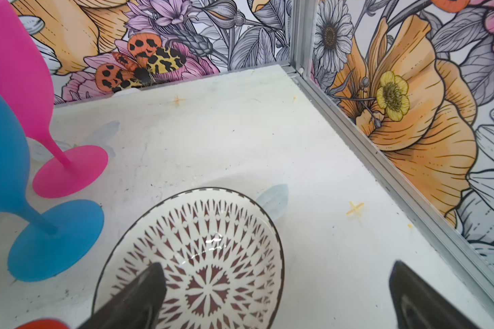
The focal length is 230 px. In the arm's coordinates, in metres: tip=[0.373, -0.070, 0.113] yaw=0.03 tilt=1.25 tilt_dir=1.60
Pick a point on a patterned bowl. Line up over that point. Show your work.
Patterned bowl: at (209, 233)
Going straight down, the gripper lands at: (274, 306)
Error right in the picture ≈ -0.055 m
Error up in the picture ≈ 0.057 m
Picture right, in the arm's axes = (cos(yaw), sin(yaw)) = (cos(0.03), sin(0.03)) = (1.000, 0.030)
Picture up, in the arm's axes = (-sin(yaw), cos(yaw)) = (-0.030, 1.000)
Move = error right × picture right + error up × picture up = -0.055 × (1.000, 0.030) + 0.057 × (-0.030, 1.000) = (-0.057, 0.055) m
Target = tip + move = (0.373, -0.070) + (-0.057, 0.055) = (0.316, -0.015) m
Length of the move = √((-0.057)² + 0.055²) = 0.079 m
Lined up before moving (within 0.02 m)? 0.079 ≥ 0.02, so no
